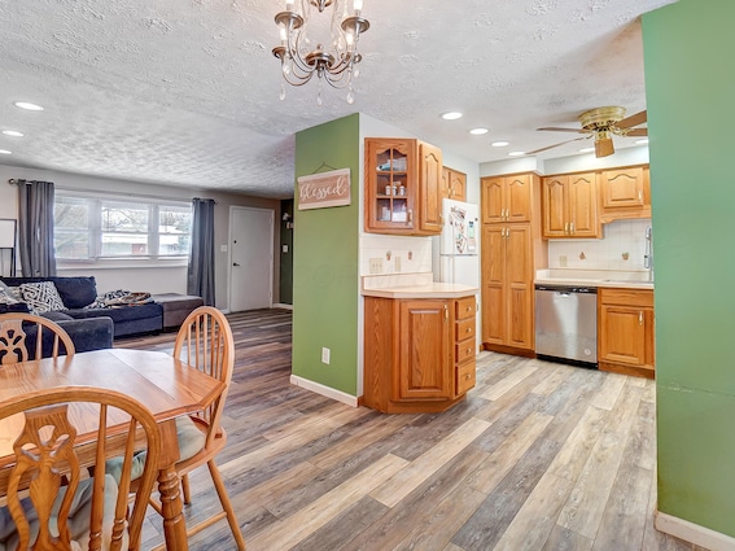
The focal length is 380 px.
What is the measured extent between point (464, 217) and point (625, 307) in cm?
174

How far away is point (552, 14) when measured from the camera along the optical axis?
5.85ft

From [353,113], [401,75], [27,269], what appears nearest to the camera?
[401,75]

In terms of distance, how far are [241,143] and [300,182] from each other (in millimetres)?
939

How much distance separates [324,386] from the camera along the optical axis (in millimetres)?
3136

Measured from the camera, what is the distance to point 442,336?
9.27 feet

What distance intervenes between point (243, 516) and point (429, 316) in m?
1.71

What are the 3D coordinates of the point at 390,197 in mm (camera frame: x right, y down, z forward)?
(176, -609, 3003)

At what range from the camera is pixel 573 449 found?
2.36 metres

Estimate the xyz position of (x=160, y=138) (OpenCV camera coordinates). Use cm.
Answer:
(-200, -132, 358)

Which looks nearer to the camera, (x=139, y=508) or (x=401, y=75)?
(x=139, y=508)

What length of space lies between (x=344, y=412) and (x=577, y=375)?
240cm

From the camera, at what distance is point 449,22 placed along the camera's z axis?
5.92ft

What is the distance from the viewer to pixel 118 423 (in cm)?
99

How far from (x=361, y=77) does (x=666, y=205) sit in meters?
1.73

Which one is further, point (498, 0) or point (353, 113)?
point (353, 113)

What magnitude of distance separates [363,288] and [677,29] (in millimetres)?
2171

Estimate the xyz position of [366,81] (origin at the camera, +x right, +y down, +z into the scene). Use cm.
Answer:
(-1, -121, 239)

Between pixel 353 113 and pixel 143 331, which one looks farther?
pixel 143 331

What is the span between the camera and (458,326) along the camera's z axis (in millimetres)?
2915

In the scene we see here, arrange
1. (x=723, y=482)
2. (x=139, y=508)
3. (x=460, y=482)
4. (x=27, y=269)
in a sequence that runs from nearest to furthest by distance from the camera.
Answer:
(x=139, y=508) → (x=723, y=482) → (x=460, y=482) → (x=27, y=269)

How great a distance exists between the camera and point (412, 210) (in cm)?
300

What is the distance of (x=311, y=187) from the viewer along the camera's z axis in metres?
3.24
